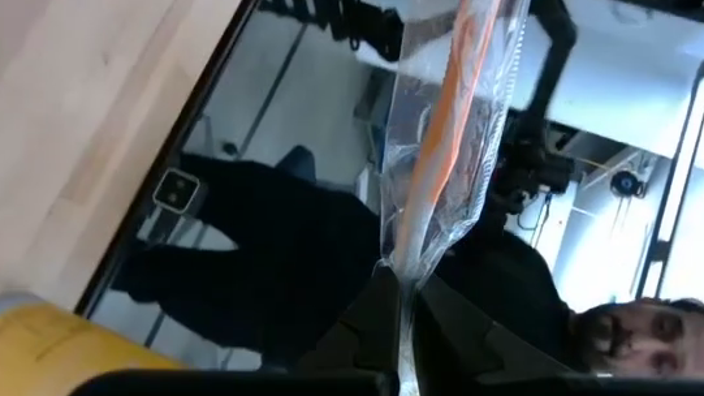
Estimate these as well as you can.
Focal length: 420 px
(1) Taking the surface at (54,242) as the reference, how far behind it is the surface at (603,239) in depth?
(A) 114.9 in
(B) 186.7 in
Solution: A
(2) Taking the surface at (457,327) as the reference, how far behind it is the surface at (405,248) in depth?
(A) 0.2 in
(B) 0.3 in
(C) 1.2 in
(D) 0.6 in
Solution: C
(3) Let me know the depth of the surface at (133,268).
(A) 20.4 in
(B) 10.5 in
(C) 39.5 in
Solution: A
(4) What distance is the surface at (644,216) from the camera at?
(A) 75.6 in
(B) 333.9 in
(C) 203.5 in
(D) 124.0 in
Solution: D
